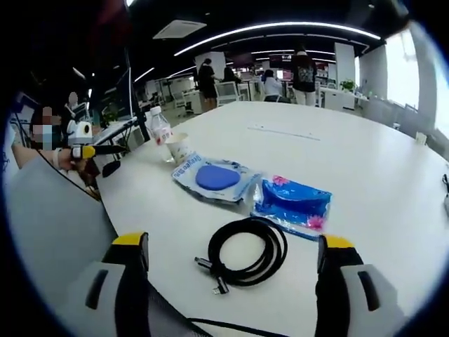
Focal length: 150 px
Which of the paper cup @ <178, 144> and the blue tissue packet @ <297, 206> is at the front, depth-wise?
Answer:
The blue tissue packet, it seems.
I'm curious how wide the paper cup @ <178, 144> is.
Answer:
Maybe 6 cm.
